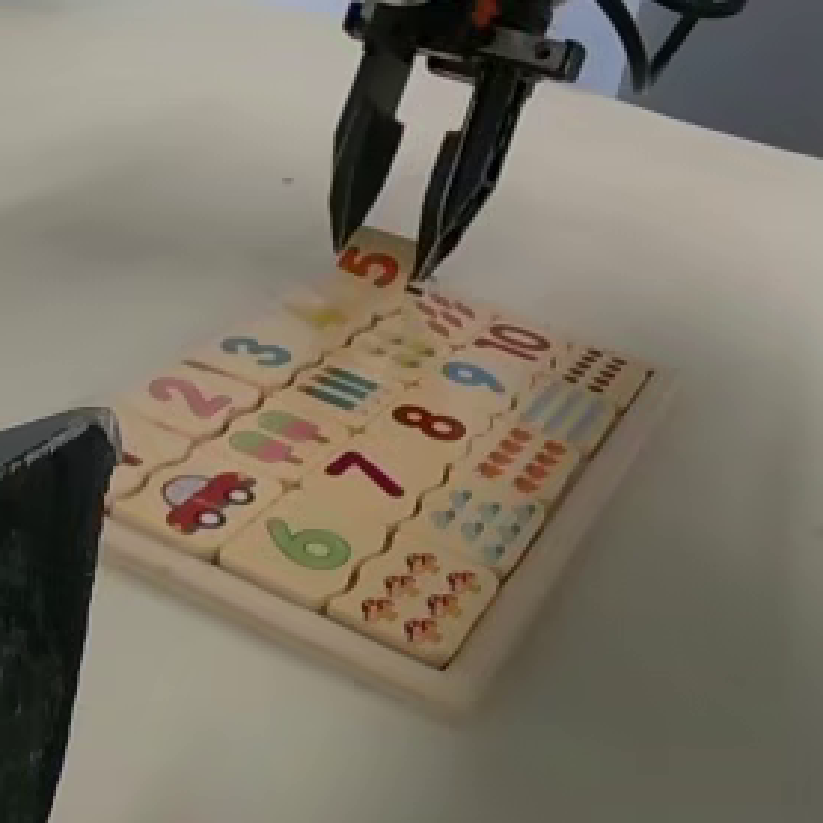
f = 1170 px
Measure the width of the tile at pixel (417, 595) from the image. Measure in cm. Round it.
3 cm

